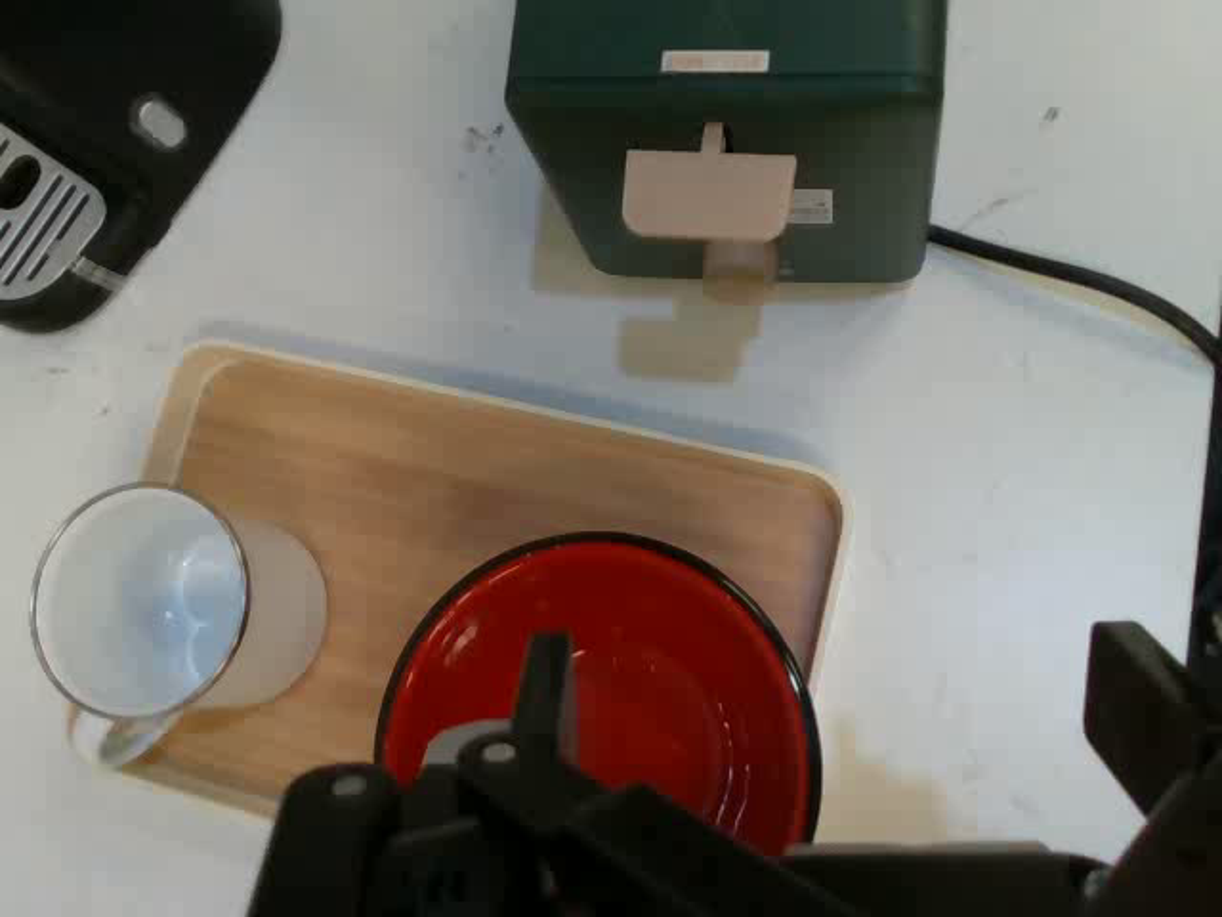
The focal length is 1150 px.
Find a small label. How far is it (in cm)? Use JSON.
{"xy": [676, 62], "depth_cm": 33.2}
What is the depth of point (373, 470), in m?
0.498
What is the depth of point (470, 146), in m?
0.523
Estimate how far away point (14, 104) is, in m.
0.460
